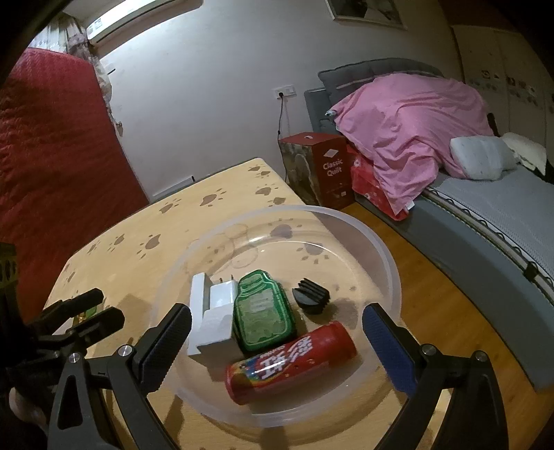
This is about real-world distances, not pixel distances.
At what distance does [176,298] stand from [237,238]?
0.11 m

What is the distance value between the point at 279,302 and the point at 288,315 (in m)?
0.01

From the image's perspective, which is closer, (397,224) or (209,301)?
(209,301)

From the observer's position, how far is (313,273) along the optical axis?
0.698 feet

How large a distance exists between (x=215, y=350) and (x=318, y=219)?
174mm

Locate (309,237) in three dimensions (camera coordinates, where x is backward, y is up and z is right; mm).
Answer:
(-252, 7, 37)

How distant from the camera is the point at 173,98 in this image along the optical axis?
122.4 centimetres

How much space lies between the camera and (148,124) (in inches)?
49.88

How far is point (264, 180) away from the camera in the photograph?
0.42 m

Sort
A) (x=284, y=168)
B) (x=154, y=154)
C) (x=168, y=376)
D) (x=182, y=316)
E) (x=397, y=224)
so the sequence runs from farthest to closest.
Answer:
1. (x=284, y=168)
2. (x=154, y=154)
3. (x=397, y=224)
4. (x=168, y=376)
5. (x=182, y=316)

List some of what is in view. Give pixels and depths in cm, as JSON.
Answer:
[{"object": "black ribbed cap", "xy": [312, 294], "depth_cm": 17.1}, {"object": "red cylindrical candy can", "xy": [291, 360], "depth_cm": 12.3}, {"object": "green flat bottle-shaped tin", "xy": [263, 313], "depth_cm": 15.5}, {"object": "white plug adapter", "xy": [213, 313], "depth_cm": 16.7}]

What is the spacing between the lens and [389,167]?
99.4 centimetres

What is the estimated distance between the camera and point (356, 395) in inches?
4.55

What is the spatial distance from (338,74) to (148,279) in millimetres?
1781

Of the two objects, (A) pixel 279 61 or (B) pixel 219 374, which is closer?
(B) pixel 219 374

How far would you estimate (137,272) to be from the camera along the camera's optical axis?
0.980 ft

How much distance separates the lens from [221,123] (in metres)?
1.46

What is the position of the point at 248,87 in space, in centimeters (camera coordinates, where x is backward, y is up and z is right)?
(-134.5, 123.3, -23.3)
